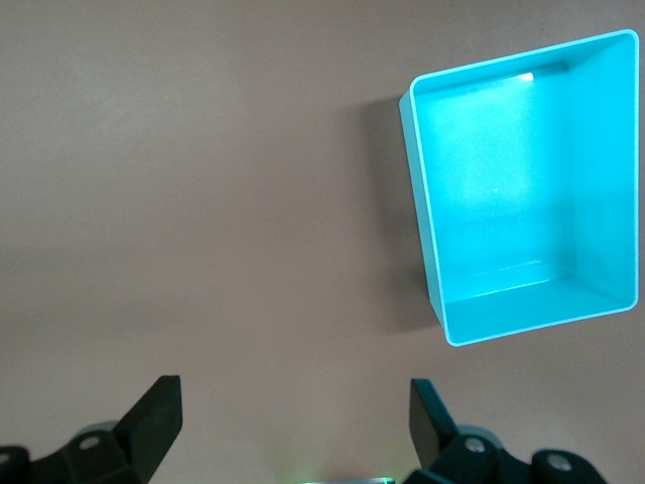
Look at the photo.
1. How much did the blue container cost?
I can't tell its price from the photo.
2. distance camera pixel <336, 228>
21.5 inches
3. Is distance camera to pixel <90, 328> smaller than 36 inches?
yep
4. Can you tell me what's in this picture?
An empty, bright blue rectangular container sits on a plain greyish-brown surface, with two black gripper fingers reaching in from the bottom edge.
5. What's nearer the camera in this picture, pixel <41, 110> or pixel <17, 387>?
pixel <41, 110>
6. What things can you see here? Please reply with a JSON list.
["blue rectangular container", "black gripper fingers", "greyish-brown surface", "partly visible shiny greenish item at the bottom edge"]
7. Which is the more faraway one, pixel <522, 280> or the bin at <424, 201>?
pixel <522, 280>
